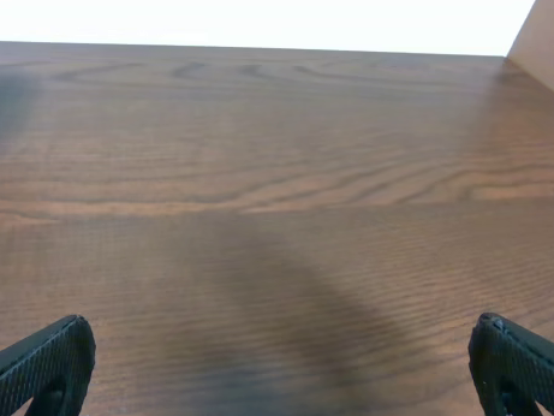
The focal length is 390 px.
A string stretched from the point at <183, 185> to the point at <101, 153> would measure nine centimetres.
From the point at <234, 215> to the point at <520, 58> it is sixty centimetres.
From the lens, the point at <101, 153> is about thirty-six centimetres away.
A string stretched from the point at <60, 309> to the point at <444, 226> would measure thirty centimetres.
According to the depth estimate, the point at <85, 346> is nine centimetres from the camera.
